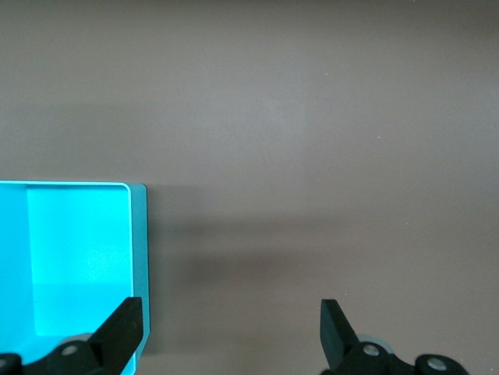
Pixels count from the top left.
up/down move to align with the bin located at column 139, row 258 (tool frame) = down 85 mm
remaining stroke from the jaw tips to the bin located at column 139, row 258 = 351 mm
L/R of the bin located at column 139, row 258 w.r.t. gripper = left
